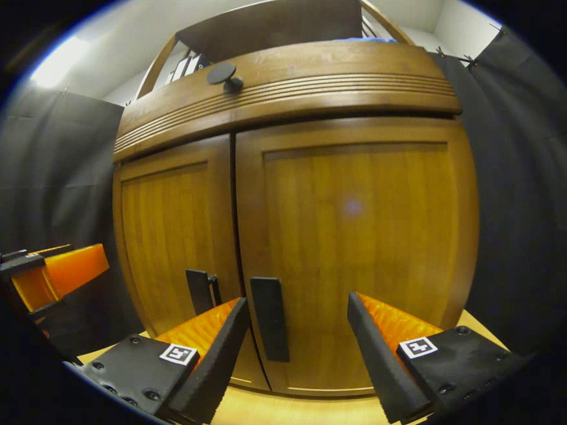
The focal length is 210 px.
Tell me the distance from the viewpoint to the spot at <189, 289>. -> 221 mm.
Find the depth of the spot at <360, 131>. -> 191 mm.
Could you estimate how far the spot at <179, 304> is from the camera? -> 275 mm.
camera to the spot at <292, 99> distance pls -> 205 mm.
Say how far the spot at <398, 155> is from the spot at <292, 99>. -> 136 mm.
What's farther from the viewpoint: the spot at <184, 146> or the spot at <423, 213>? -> The spot at <184, 146>.
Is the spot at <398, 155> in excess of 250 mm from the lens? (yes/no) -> No.
